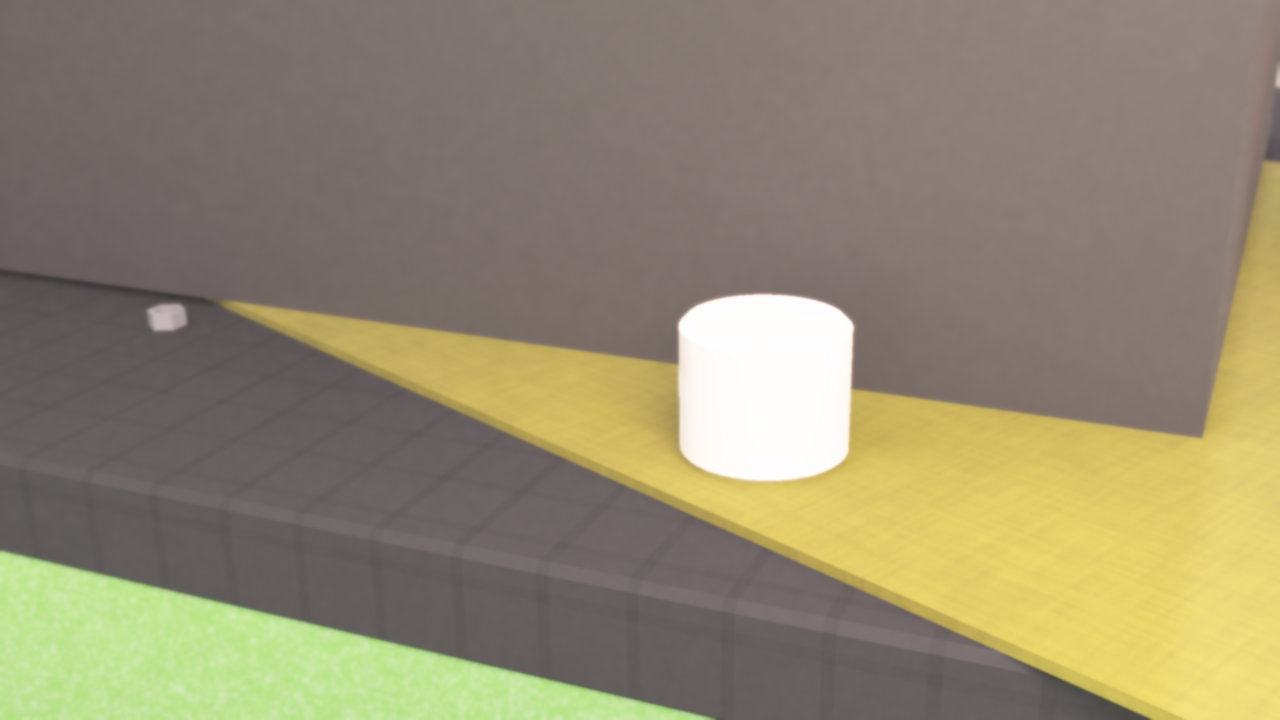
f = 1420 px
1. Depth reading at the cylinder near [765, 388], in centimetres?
~29.9 cm
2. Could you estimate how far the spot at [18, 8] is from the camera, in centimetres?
~43.7 cm
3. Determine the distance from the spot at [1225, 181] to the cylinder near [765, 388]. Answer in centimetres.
~11.0 cm
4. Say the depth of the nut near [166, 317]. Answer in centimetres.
~41.9 cm
